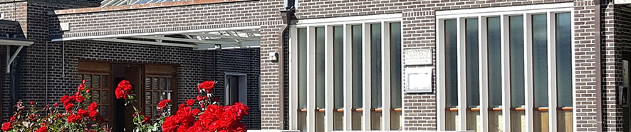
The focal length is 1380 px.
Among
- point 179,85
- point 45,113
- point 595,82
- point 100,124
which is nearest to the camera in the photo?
point 100,124

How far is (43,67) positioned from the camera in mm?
25891

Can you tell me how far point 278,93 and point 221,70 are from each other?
7.61m

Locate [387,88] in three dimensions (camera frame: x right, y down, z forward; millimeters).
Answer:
(1082, 335, 21198)

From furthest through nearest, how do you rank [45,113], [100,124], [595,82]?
[45,113] > [595,82] > [100,124]

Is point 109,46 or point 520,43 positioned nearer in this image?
point 520,43

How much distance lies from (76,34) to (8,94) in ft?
5.60

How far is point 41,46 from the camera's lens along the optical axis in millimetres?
25803

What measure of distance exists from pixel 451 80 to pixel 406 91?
715 millimetres

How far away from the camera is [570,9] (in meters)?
19.3

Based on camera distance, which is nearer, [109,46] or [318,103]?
[318,103]

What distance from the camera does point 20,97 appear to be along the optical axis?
2560 cm

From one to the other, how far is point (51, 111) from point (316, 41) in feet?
29.1

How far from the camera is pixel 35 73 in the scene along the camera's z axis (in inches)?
1013

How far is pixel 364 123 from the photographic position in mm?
21505

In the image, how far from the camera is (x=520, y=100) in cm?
2003

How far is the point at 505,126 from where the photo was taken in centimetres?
2004

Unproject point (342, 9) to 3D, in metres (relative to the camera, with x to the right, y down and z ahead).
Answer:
(0.41, -0.88, 21.55)

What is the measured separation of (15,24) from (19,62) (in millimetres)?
718

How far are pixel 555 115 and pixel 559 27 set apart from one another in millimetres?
1226

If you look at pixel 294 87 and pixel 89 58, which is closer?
pixel 294 87

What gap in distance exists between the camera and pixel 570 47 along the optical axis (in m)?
19.4

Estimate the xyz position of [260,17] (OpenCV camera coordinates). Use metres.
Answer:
(-0.91, -0.80, 22.73)
